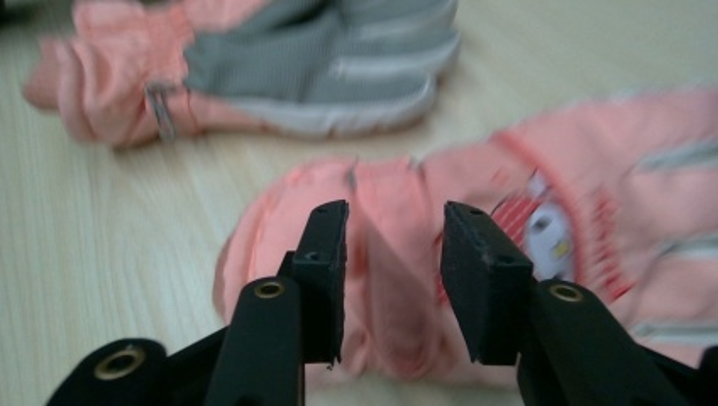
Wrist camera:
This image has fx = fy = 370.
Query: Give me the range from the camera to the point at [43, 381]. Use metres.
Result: 0.152 m
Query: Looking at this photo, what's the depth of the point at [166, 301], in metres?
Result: 0.162 m
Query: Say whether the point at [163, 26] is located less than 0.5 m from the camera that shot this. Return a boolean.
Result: True
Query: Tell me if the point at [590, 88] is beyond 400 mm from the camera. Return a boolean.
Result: False
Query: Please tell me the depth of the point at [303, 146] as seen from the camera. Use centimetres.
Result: 19.4 cm
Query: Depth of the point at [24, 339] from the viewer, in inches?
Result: 6.3 in
